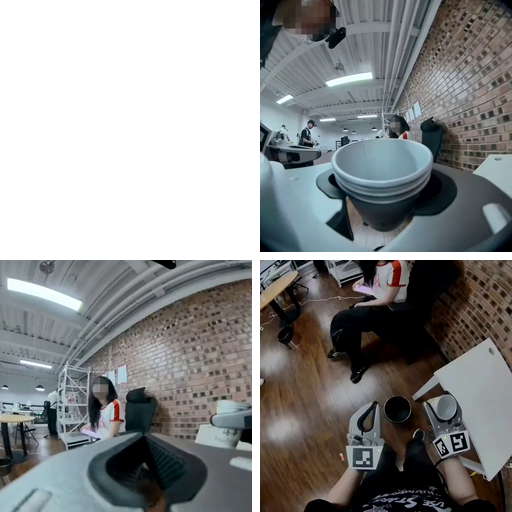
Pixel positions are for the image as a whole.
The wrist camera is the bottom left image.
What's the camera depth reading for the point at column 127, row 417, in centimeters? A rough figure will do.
113
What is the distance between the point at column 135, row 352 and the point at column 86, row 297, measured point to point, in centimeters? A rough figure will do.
144
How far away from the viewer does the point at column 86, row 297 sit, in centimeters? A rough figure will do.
141
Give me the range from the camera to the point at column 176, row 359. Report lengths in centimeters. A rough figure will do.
95
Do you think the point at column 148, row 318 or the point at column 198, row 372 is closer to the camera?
point at column 198, row 372
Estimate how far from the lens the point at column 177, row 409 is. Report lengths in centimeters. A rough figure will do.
89
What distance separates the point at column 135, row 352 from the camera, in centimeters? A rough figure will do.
140
